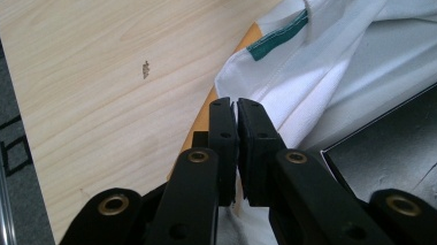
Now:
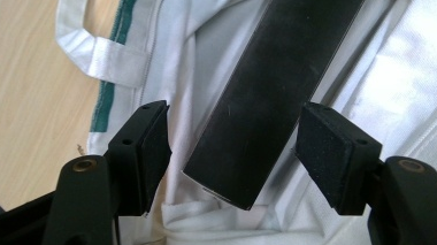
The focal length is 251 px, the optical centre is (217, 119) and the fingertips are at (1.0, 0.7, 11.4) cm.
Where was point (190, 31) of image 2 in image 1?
[377, 19]
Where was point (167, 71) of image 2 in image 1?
[335, 44]
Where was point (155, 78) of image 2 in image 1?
[320, 44]
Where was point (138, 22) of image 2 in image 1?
out of view
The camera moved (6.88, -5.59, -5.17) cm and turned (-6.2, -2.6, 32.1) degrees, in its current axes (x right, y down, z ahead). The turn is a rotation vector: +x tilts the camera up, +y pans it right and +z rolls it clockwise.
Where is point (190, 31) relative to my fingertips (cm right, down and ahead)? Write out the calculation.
In image 1: (377, 19)
Lens distortion: small
With the camera's turn undone = (377, 19) rotated by (6.2, 2.6, -32.1) degrees = (311, -98)
Shift in y = -98 - 31 = -129 px
Pixels from centre = -98 - 119 = -217 px
Depth = (focal length × move down - pixels from centre × move ahead) / shift = (251 × (-5.59) - (-217) × (-5.17)) / (-129) = (-1403.09 - 1121.89) / (-129) = -2524.98 / (-129) = 19.6 cm
Right of the camera = (x - centre x) × depth / focal length = (190 - 217) × 19.6 / 251 = -2.1 cm
Down from the camera = (y - centre y) × depth / focal length = (31 - 119) × 19.6 / 251 = -6.9 cm
From the fingertips = (right, down, depth) - fingertips = (-2.1, -6.9, 19.6) - (1.0, 0.7, 11.4) = (-3.1, -7.6, 8.2) cm
Would the fingertips close on that exact spot? no
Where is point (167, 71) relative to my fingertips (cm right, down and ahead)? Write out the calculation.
In image 1: (335, 44)
Lens distortion: small
With the camera's turn undone = (335, 44) rotated by (6.2, 2.6, -32.1) degrees = (285, -46)
Shift in x = 285 - 167 = 118 px
Pixels from centre = 285 - 217 = 68 px
Depth = (focal length × move right - pixels from centre × move ahead) / shift = (251 × 6.88 - 68 × (-5.17)) / 118 = (1726.88 - (-351.56)) / 118 = 2078.44 / 118 = 17.6 cm
Right of the camera = (x - centre x) × depth / focal length = (167 - 217) × 17.6 / 251 = -3.5 cm
Down from the camera = (y - centre y) × depth / focal length = (71 - 119) × 17.6 / 251 = -3.4 cm
From the fingertips = (right, down, depth) - fingertips = (-3.5, -3.4, 17.6) - (1.0, 0.7, 11.4) = (-4.5, -4.1, 6.2) cm
Would the fingertips close on that exact spot? no
